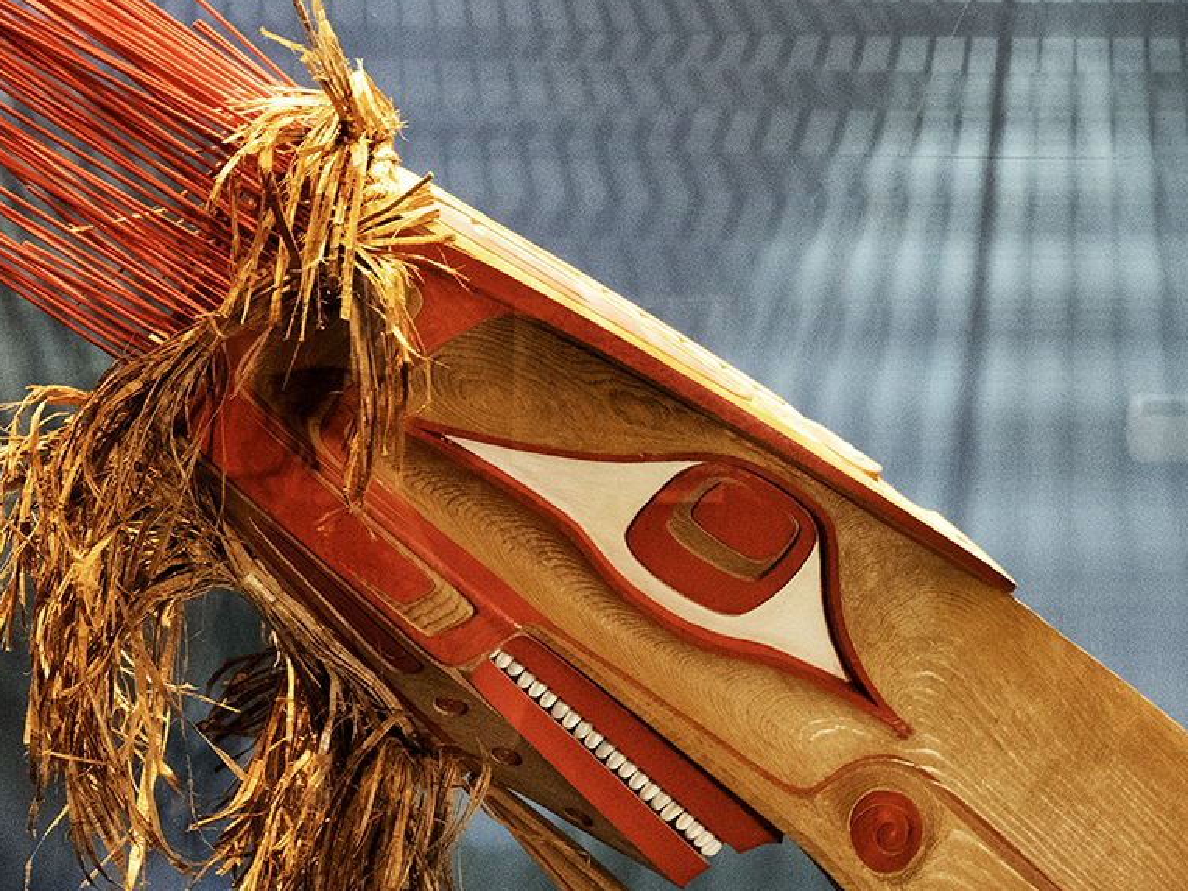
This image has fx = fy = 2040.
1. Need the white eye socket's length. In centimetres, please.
21.3 cm
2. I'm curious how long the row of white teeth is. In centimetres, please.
13.8 cm
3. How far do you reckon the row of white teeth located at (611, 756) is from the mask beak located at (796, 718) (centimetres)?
8.5 cm
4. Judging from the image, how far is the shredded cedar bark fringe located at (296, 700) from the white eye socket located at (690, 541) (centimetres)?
20.8 cm
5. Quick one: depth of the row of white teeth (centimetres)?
92.9 cm
